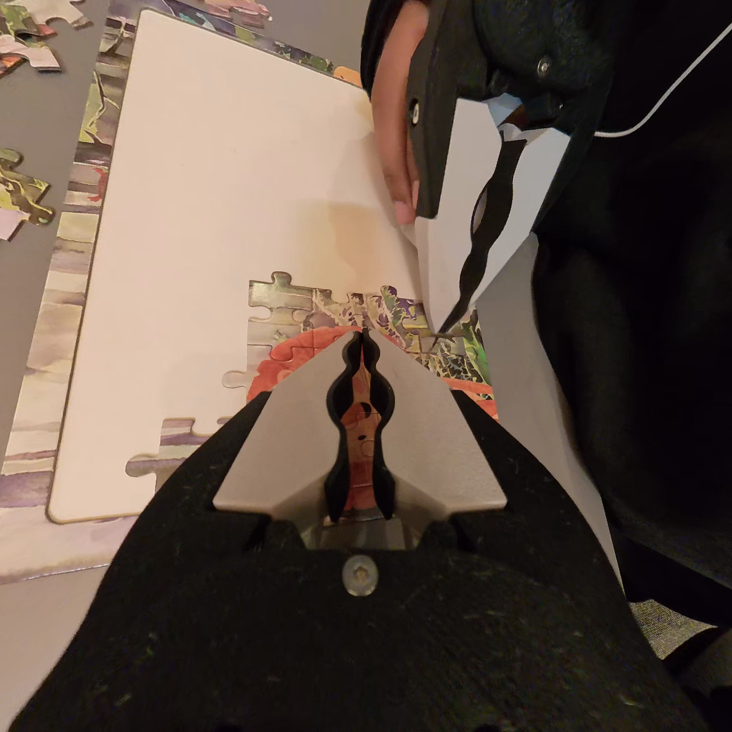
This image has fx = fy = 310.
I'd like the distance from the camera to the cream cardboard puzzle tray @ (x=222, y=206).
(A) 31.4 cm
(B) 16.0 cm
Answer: (B) 16.0 cm
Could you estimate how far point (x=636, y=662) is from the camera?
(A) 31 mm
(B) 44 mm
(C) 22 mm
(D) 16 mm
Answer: (B) 44 mm
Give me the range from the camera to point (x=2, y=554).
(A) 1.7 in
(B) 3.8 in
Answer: (B) 3.8 in
